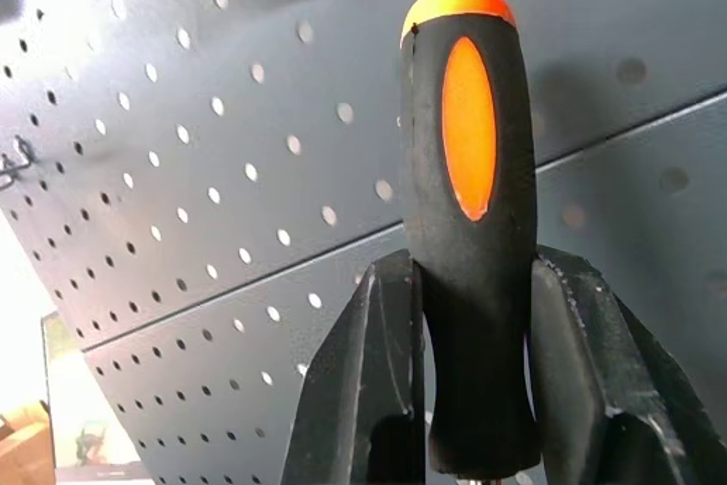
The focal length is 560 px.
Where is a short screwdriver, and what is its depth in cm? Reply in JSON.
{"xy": [468, 176], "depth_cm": 8.7}
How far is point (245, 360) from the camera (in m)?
0.236
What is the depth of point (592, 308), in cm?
7.5
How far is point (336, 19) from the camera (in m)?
0.158
